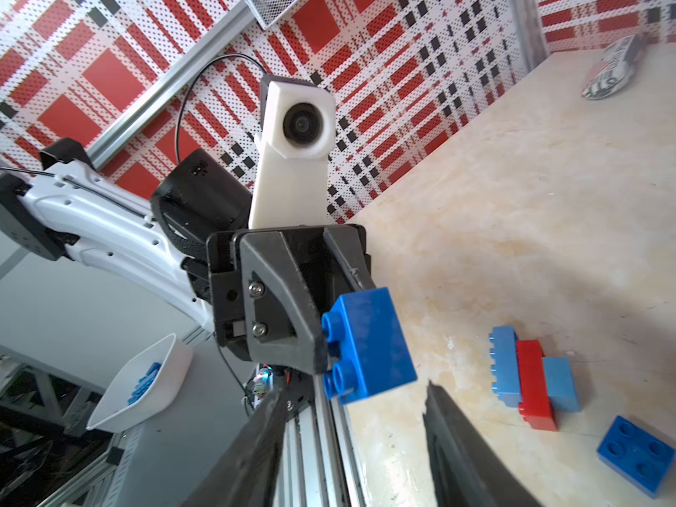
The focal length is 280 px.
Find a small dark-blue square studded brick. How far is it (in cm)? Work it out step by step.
Pixel: (632, 451)
Edges: (624, 476), (649, 433)
Span in pixels = sqrt((649 - 624)**2 + (476 - 433)**2) = 50 px
Actual span ~ 3.4 cm
Depth = focal length * actual span / span in pixels = 280 * 3.4 / 50 = 19.0 cm
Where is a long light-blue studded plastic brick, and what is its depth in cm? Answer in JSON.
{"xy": [502, 336], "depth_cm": 28.6}
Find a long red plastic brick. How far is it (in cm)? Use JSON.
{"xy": [536, 407], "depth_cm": 23.6}
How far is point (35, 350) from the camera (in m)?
0.745
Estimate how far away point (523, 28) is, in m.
0.654
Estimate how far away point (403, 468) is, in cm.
29.0
